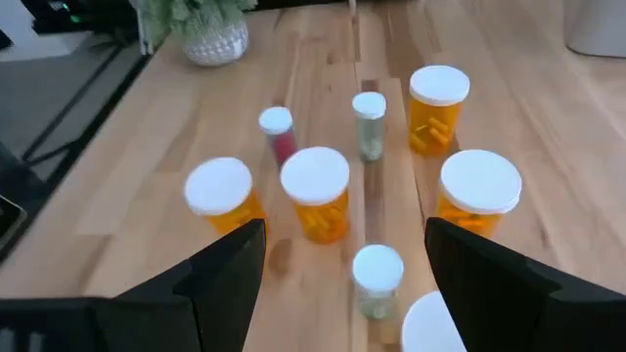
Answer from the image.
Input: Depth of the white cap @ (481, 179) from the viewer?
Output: around 0.187 meters
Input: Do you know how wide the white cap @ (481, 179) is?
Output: around 0.045 meters
